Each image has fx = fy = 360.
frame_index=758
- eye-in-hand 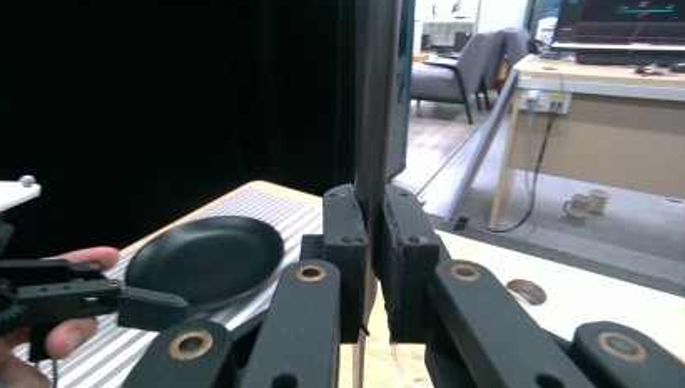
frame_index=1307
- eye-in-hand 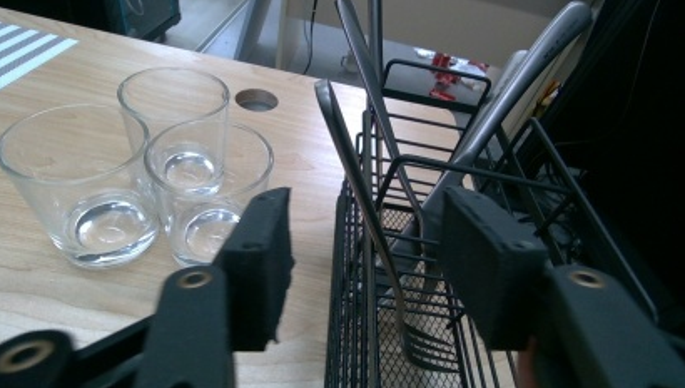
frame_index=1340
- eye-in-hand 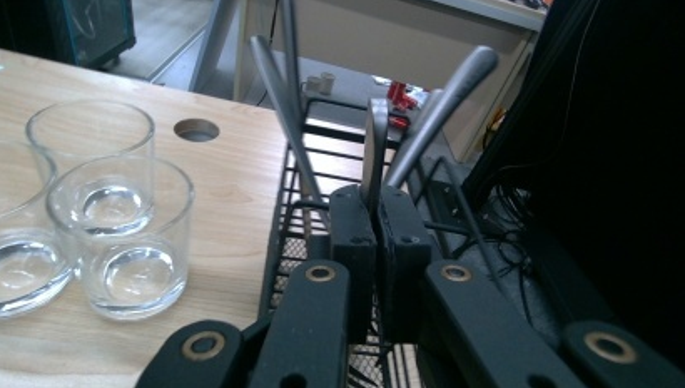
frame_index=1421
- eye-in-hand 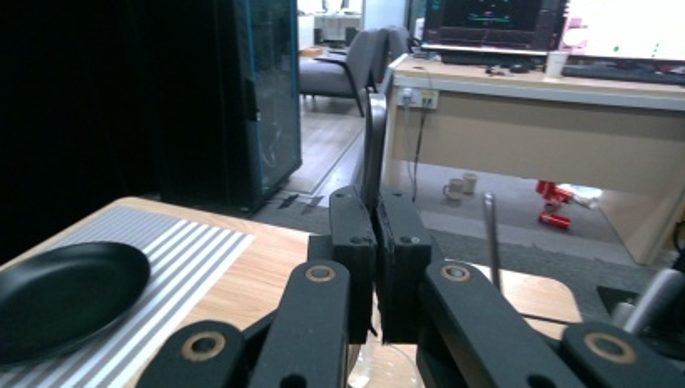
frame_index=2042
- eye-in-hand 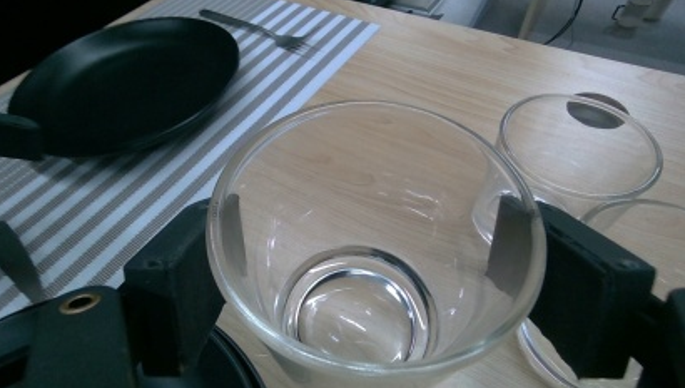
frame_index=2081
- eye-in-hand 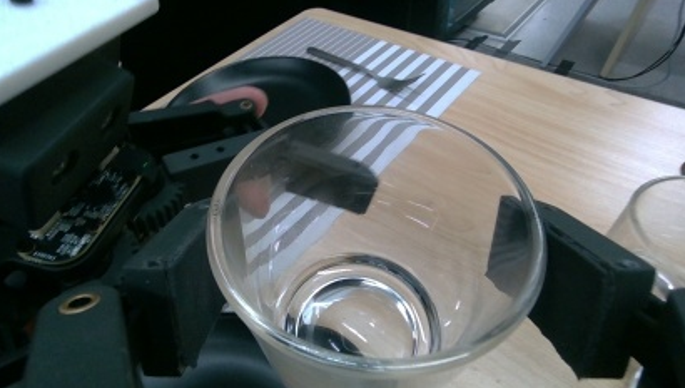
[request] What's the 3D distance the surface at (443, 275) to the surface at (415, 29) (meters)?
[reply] 1.5
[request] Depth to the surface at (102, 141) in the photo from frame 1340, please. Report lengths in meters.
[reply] 0.3
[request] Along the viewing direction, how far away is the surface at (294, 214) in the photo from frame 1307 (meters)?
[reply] 0.3
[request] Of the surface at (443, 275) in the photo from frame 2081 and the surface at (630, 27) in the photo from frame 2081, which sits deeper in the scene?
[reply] surface at (630, 27) in the photo from frame 2081
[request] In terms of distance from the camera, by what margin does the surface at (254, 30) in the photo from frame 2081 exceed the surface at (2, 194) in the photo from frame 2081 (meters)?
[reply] 1.2
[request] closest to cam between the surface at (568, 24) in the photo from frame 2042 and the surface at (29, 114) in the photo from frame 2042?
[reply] surface at (29, 114) in the photo from frame 2042
